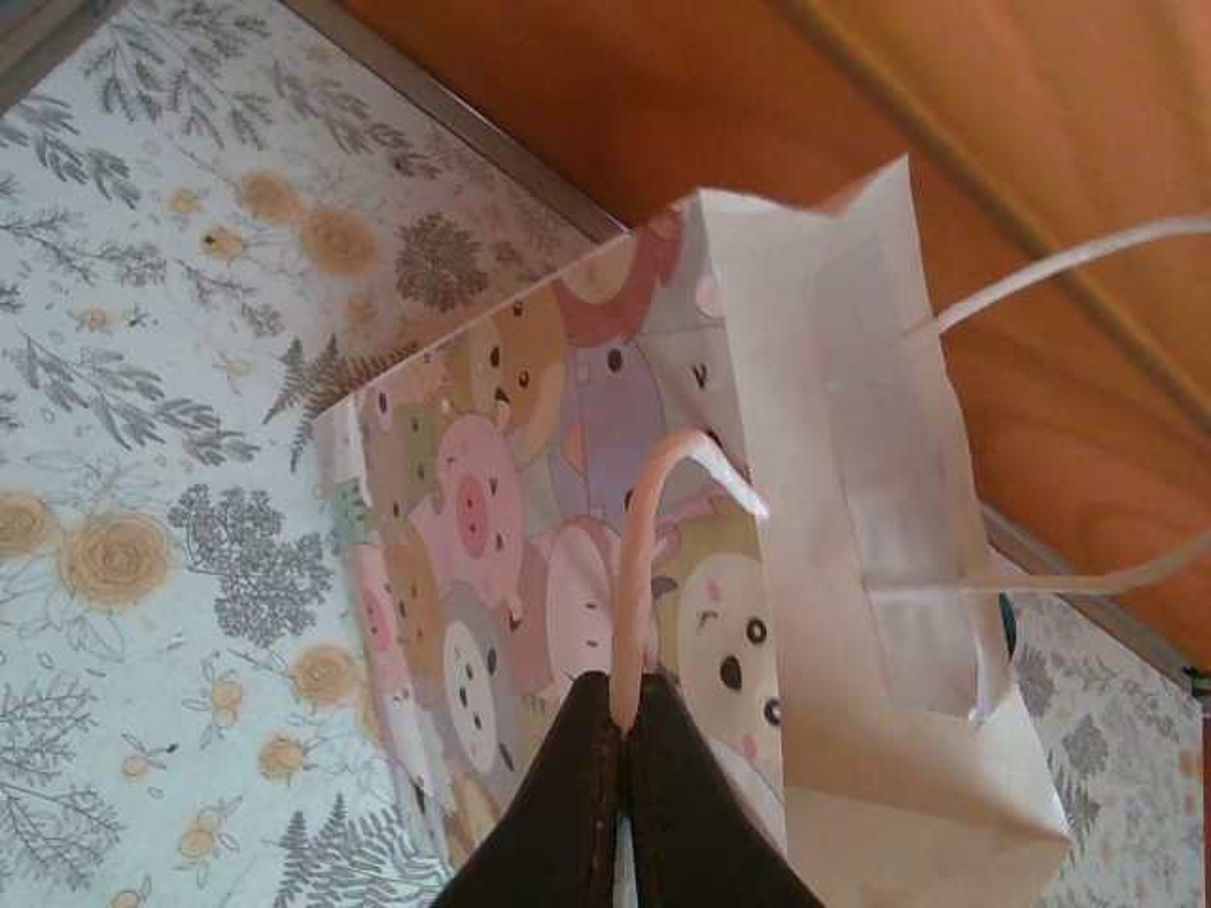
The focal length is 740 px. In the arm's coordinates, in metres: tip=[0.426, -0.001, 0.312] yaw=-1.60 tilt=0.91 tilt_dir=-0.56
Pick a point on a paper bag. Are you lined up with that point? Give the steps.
Paper bag: at (877, 492)
Spot straight below the gripper: (261, 681)
Offset right in the image ≈ 0.131 m
Offset up in the image ≈ 0.057 m
Image right, in the arm's axes = (cos(yaw), sin(yaw)) = (cos(-1.60), sin(-1.60)) = (-0.029, -1.000)
Image up, in the arm's axes = (-sin(yaw), cos(yaw)) = (1.000, -0.029)
Move = offset right × image right + offset up × image up = 0.131 × (-0.029, -1.000) + 0.057 × (1.000, -0.029) = (0.053, -0.133) m
Target = tip + move = (0.426, -0.001) + (0.053, -0.133) = (0.479, -0.134) m
Distance to move = √(0.053² + (-0.133)²) = 0.143 m
Lined up (within 0.02 m)? 0.143 ≥ 0.02, so no
